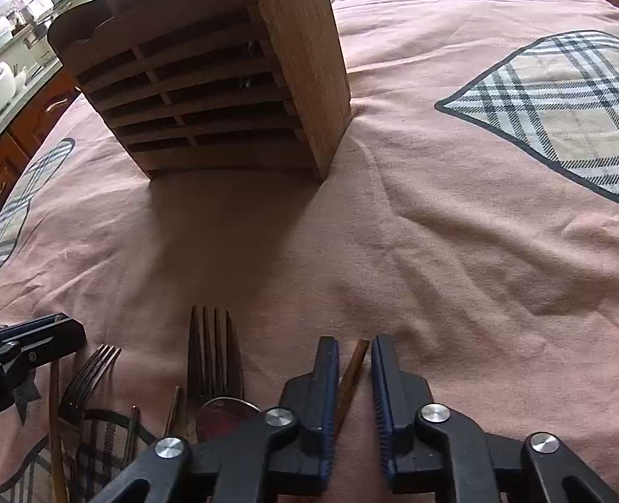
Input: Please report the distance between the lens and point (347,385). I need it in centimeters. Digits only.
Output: 11.8
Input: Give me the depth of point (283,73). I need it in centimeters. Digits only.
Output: 13.4
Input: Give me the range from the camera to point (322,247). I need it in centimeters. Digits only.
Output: 15.7
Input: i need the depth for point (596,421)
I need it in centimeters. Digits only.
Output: 7.6
